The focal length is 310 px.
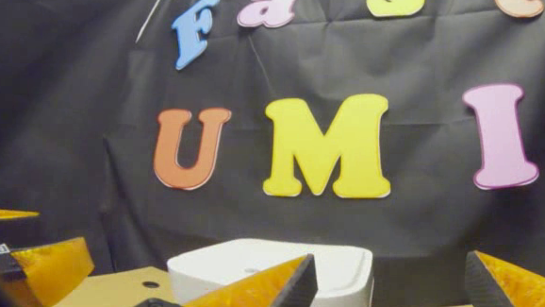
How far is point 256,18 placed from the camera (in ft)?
3.361

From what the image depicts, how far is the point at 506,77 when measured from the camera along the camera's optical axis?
570mm

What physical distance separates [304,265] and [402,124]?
26.56 inches

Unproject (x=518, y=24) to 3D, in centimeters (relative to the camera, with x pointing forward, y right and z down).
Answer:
(56.2, 66.1, -42.6)

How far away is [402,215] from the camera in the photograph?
2.216 feet

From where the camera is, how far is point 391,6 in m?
0.799

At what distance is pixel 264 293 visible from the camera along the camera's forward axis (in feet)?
0.408

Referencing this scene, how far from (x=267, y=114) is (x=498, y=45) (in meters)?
0.721

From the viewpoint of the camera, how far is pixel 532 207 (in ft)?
1.666

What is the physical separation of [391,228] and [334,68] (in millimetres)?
539

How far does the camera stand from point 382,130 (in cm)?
74.7

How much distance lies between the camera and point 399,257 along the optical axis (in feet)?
2.150

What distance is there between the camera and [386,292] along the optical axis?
2.196ft

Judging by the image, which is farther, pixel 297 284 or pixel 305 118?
pixel 305 118

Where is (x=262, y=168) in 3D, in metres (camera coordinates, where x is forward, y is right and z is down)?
(0.892, -0.031, 0.050)

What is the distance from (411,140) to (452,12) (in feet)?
1.572

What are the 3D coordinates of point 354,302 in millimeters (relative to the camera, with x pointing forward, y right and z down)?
(230, 57, 150)

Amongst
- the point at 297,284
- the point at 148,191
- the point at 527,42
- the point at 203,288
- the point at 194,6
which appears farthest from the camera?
the point at 194,6

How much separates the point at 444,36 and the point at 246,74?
25.41 inches

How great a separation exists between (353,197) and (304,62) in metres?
0.481

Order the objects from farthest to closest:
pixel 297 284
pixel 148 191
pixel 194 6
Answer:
1. pixel 194 6
2. pixel 148 191
3. pixel 297 284

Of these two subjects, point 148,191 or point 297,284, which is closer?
point 297,284
